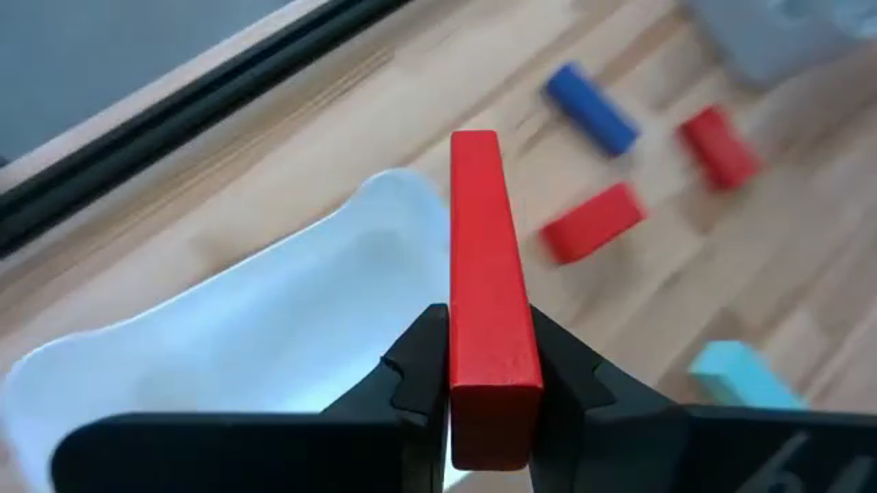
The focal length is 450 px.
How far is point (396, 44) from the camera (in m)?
0.315
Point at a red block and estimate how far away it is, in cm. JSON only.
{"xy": [495, 355], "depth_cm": 7.5}
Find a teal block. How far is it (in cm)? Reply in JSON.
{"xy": [729, 369], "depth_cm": 28.7}
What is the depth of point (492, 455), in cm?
8.0
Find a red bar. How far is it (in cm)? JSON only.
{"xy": [726, 156], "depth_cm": 33.2}
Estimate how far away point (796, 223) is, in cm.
35.2
